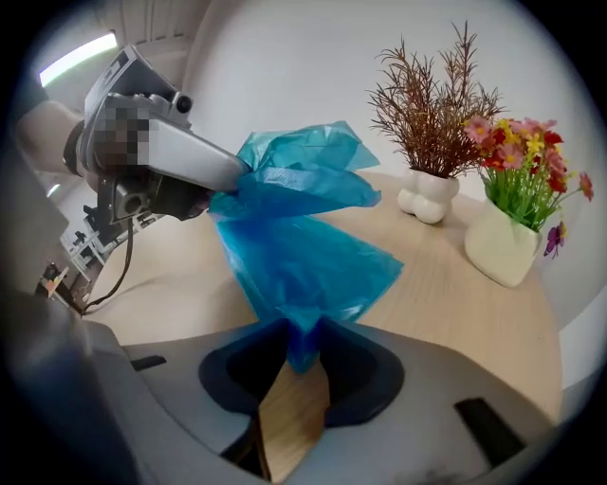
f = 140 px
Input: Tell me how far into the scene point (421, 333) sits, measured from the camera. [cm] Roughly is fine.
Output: Roughly 9 centimeters from the viewpoint.
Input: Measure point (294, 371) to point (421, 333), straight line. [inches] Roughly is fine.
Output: About 4 inches.
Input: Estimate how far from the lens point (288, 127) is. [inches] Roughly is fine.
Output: Looks like 28 inches.
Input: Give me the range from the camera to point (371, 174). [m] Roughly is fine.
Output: I'd estimate 0.49 meters.
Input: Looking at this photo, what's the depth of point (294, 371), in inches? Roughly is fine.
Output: About 4 inches.
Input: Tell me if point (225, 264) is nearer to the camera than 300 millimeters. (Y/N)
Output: Y
